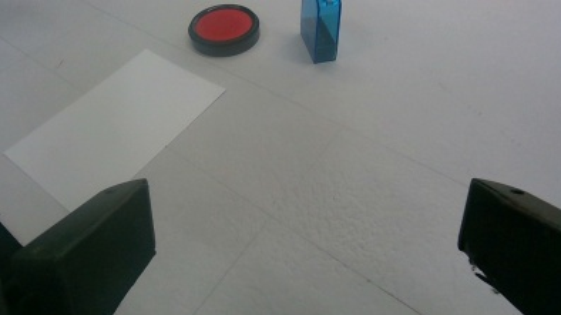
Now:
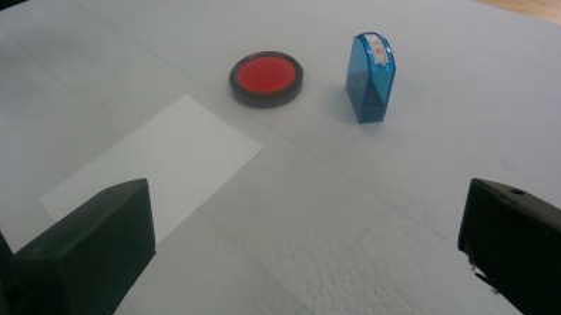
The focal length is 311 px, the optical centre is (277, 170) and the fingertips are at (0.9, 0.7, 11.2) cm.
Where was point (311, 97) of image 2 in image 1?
[268, 44]
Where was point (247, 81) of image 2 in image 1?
[205, 32]
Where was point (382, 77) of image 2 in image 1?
[329, 13]
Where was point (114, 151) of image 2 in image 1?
[78, 105]
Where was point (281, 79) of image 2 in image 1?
[238, 28]
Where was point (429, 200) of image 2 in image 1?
[379, 121]
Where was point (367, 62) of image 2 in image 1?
[316, 4]
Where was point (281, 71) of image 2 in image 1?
[238, 21]
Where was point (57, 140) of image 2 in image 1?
[16, 99]
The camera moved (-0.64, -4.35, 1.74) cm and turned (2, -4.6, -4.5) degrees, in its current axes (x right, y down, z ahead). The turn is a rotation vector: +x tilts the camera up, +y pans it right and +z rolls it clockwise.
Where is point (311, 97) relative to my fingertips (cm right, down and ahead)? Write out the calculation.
Same point in image 1: (268, 44)
Lens distortion: small
Without the rotation = (268, 44) rotated by (-2, 4.6, 4.5) degrees = (302, 57)
Parallax in y = 57 - 97 = -40 px
Pixels from centre = 57 - 170 = -113 px
Depth = (focal length * move down - pixels from centre * move ahead) / parallax = (311 * (-4.35) - (-113) * 1.74) / (-40) = (-1352.85 - (-196.62)) / (-40) = -1156.23 / (-40) = 28.9 cm
Right of the camera = (x - centre x) * depth / focal length = (311 - 277) * 28.9 / 311 = 3.2 cm
Down from the camera = (y - centre y) * depth / focal length = (97 - 170) * 28.9 / 311 = -6.8 cm
From the fingertips = (right, down, depth) - fingertips = (3.2, -6.8, 28.9) - (0.9, 0.7, 11.2) = (2.3, -7.5, 17.7) cm
Between the fingers? no
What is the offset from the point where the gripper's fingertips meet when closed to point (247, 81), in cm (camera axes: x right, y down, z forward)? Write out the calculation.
Same point in image 1: (205, 32)
Lens distortion: small
Without the rotation = (205, 32) rotated by (-2, 4.6, 4.5) degrees = (242, 42)
Parallax in y = 42 - 81 = -39 px
Pixels from centre = 42 - 170 = -128 px
Depth = (focal length * move down - pixels from centre * move ahead) / parallax = (311 * (-4.35) - (-128) * 1.74) / (-39) = (-1352.85 - (-222.72)) / (-39) = -1130.13 / (-39) = 29.0 cm
Right of the camera = (x - centre x) * depth / focal length = (247 - 277) * 29.0 / 311 = -2.8 cm
Down from the camera = (y - centre y) * depth / focal length = (81 - 170) * 29.0 / 311 = -8.3 cm
From the fingertips = (right, down, depth) - fingertips = (-2.8, -8.3, 29.0) - (0.9, 0.7, 11.2) = (-3.7, -9.0, 17.8) cm
Between the fingers? no
